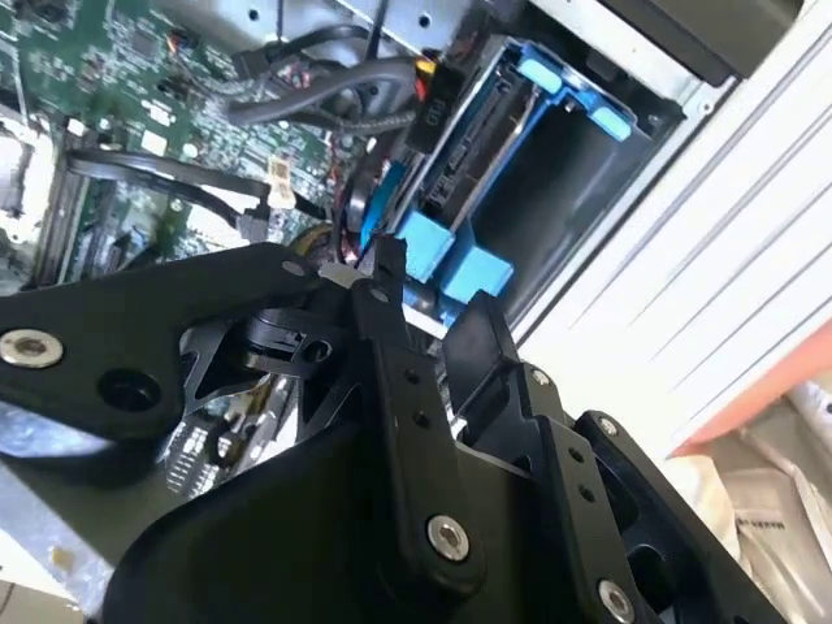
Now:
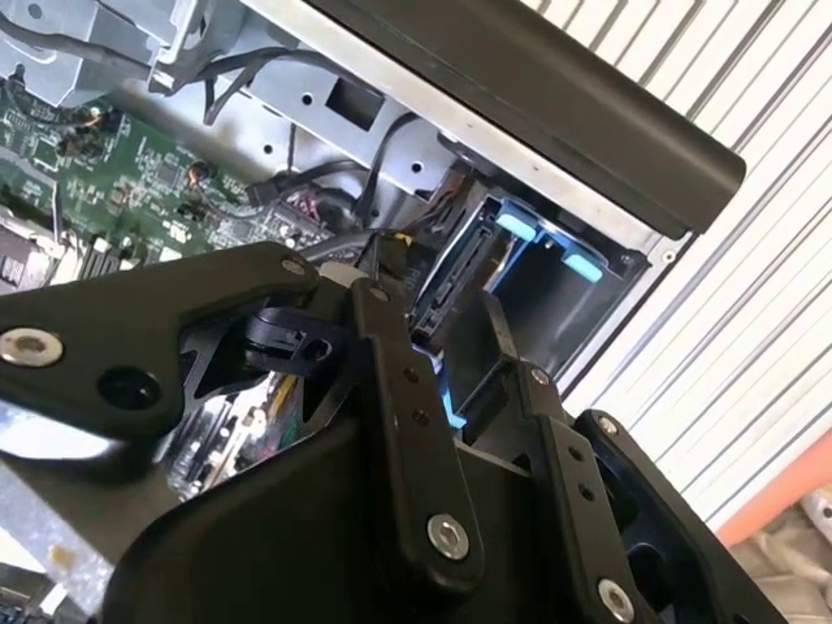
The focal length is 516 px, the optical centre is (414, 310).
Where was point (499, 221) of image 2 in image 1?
[521, 69]
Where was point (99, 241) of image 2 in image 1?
[74, 122]
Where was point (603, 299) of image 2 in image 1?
[627, 166]
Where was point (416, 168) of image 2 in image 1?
[424, 22]
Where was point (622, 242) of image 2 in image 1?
[656, 90]
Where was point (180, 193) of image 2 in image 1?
[158, 67]
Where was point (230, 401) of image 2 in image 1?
hidden
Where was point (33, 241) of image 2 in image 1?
[0, 124]
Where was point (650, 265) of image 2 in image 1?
[685, 118]
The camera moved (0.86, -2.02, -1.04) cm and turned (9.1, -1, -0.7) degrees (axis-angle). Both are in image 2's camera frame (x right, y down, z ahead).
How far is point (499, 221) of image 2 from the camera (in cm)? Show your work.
Match in image 1: (521, 69)
Lens distortion: small
Corrected for the turn = (521, 69) rotated by (-9.1, 1, 0.7) degrees = (526, 163)
Disparity in y = 163 - 221 = -58 px
Pixels from centre = 163 - 310 = -147 px
Depth = (focal length * move down - pixels from centre * move ahead) / disparity = (516 * (-2.02) - (-147) * (-1.04)) / (-58) = (-1042.32 - 152.88) / (-58) = -1195.2 / (-58) = 20.6 cm
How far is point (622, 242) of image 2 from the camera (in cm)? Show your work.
Match in image 1: (656, 90)
Lens distortion: small
Corrected for the turn = (656, 90) rotated by (-9.1, 1, 0.7) degrees = (656, 183)
Disparity in y = 183 - 242 = -59 px
Pixels from centre = 183 - 310 = -127 px
Depth = (focal length * move down - pixels from centre * move ahead) / disparity = (516 * (-2.02) - (-127) * (-1.04)) / (-59) = (-1042.32 - 132.08) / (-59) = -1174.4 / (-59) = 19.9 cm
